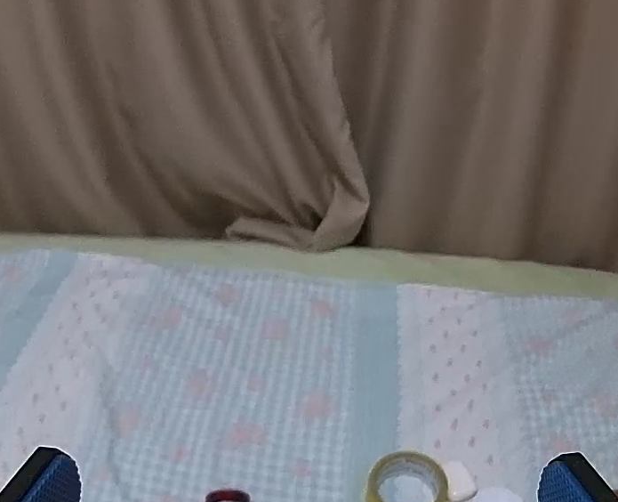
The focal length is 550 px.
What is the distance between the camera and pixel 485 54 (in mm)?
889

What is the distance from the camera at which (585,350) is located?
0.808 meters

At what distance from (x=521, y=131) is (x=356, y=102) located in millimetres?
307

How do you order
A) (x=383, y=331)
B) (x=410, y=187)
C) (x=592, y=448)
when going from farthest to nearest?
(x=410, y=187) → (x=383, y=331) → (x=592, y=448)

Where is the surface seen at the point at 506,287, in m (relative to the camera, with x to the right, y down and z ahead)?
(0.367, 0.064, 0.967)

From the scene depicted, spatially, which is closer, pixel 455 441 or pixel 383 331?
pixel 455 441

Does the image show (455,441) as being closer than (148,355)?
Yes

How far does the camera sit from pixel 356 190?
977mm

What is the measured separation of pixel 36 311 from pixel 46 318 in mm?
27

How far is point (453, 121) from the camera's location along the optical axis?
95.5 cm

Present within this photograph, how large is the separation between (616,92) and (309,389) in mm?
771

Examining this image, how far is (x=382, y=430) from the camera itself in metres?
0.686

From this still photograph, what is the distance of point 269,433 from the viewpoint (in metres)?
0.676

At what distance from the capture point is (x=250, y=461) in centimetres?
63.4

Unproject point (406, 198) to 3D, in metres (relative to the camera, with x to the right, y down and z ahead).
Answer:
(0.185, -0.102, 1.025)

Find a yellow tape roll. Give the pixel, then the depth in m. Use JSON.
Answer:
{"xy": [407, 491], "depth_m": 0.604}

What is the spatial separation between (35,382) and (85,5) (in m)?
0.663

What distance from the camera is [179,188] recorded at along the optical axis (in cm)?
106.8
